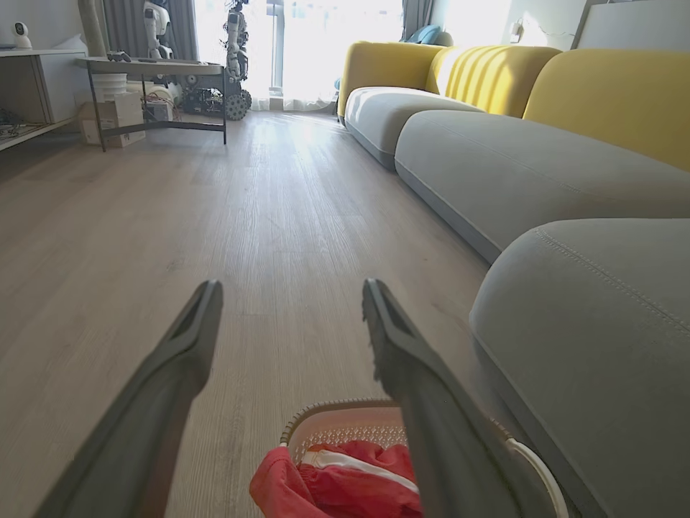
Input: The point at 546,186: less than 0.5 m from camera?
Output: nope
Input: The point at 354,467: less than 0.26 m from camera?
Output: nope
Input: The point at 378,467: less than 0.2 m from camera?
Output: nope
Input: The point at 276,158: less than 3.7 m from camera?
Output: yep
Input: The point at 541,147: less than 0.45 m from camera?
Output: nope
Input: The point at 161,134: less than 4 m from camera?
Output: yep
